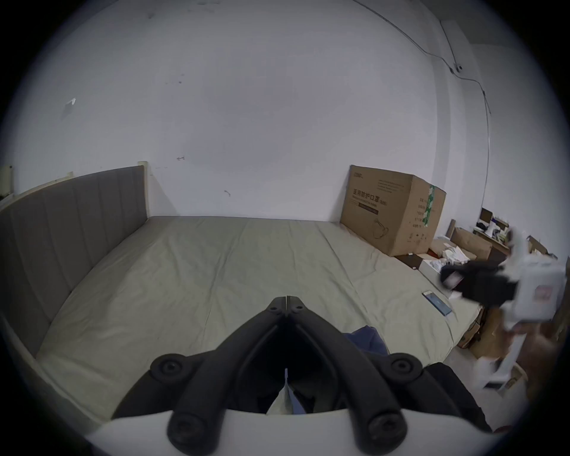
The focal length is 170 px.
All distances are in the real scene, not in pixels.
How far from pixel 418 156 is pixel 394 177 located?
41.13 inches

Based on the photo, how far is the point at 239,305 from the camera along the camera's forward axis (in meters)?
0.43

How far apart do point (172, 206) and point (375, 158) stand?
1652 mm

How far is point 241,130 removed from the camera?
0.94 m

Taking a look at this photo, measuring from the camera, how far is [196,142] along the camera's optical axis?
2.917ft

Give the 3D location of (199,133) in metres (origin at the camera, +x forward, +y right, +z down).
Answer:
(0.873, -0.542, -0.602)

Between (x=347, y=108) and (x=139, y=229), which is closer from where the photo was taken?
(x=139, y=229)

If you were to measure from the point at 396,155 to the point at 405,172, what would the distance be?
22.3 cm

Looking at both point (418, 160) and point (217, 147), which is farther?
point (418, 160)

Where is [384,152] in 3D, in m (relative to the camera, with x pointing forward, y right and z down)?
(1.253, 0.891, -0.687)

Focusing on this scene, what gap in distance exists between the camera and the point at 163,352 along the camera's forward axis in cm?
23.5

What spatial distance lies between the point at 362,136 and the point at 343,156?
26.1 cm

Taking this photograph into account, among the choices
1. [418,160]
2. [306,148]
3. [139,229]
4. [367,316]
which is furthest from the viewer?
[418,160]

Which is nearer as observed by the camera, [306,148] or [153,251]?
[153,251]

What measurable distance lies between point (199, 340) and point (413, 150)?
7.007 ft

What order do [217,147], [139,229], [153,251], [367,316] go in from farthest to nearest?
[217,147] > [139,229] > [153,251] > [367,316]

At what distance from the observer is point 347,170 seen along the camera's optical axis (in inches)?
49.17

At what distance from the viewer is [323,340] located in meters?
0.06

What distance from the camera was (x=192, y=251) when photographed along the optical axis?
0.64 metres

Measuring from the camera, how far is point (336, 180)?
4.120 feet

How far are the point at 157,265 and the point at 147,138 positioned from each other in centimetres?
89.1

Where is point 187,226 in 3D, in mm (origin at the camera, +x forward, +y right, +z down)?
(868, -564, -14)

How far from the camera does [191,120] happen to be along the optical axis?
2.701ft
